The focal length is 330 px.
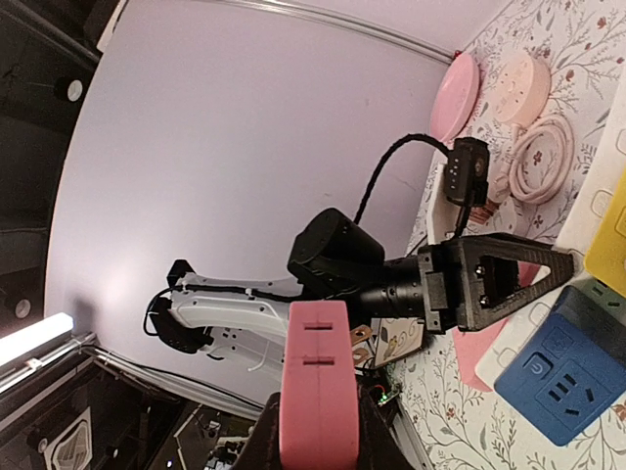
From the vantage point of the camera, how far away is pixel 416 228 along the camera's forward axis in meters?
0.691

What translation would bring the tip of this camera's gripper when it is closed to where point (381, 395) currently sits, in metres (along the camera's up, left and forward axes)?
(-0.228, -0.116, 0.430)

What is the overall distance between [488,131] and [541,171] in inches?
7.00

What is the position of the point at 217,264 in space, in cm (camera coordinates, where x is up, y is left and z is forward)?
(-7.5, 22.8, 76.5)

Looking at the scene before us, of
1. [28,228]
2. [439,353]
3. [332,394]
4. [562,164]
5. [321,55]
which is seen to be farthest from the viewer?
[28,228]

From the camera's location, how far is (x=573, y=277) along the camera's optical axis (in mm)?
158

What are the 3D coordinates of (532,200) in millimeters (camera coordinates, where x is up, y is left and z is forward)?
(35, -232, 301)

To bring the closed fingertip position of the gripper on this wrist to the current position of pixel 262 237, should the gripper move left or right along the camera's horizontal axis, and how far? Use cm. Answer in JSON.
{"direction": "left", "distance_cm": 12.0}

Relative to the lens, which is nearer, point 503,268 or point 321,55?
point 503,268

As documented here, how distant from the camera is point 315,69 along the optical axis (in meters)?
0.748

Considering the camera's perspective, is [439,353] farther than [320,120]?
No

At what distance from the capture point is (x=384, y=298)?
0.288 m

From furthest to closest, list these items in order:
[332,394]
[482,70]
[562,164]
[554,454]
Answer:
[482,70]
[562,164]
[554,454]
[332,394]

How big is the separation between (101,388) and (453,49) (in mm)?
4480

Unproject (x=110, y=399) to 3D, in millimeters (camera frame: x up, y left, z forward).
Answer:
(-2116, 2602, 3347)

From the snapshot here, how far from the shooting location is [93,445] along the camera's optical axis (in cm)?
289.5

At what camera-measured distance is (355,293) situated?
0.990 feet

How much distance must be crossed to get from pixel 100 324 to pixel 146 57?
73.6 cm

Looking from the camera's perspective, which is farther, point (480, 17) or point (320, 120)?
point (320, 120)

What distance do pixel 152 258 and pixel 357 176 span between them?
1.770 feet

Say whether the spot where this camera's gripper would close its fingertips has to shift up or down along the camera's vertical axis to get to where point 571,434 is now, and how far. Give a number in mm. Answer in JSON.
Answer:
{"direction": "down", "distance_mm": 46}

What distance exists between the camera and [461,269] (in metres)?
0.214

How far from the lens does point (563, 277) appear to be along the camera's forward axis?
162 mm

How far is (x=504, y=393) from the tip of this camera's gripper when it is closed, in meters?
0.121

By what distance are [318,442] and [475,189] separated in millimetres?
230

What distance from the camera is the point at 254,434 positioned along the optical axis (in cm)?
6.7

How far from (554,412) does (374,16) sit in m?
0.833
